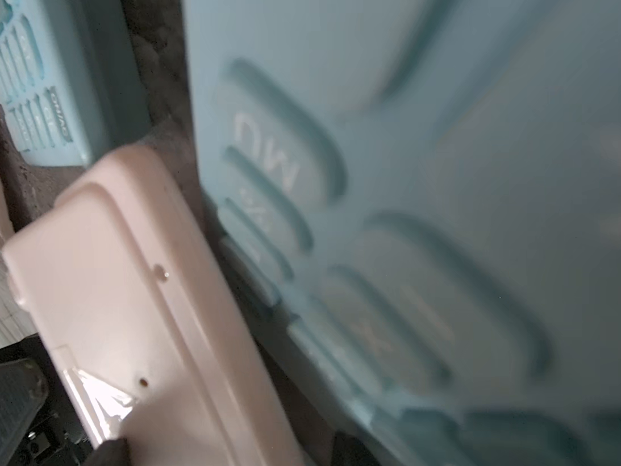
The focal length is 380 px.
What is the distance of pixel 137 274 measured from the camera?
0.232 ft

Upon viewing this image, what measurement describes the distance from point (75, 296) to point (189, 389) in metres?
0.035

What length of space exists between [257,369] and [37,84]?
92 mm

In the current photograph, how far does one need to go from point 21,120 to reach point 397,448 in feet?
0.467

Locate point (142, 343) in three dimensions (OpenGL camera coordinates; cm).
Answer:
(-3.6, -2.2, -7.5)

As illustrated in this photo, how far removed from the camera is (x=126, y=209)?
71 millimetres

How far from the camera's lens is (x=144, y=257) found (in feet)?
0.234

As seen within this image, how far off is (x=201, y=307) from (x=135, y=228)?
20mm

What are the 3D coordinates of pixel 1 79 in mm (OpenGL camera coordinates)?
(-102, 48, -109)

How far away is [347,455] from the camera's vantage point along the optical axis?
0.289 feet

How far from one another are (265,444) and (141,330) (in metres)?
0.033

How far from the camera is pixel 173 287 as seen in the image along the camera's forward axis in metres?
0.071

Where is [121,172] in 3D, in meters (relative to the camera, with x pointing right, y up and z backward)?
(-0.037, 0.011, -0.069)

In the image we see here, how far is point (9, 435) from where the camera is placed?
0.367 ft

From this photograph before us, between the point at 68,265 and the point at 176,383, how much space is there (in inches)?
1.41

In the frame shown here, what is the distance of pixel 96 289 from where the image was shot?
0.077m

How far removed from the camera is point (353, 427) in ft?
0.292

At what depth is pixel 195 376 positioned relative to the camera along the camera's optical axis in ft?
0.237
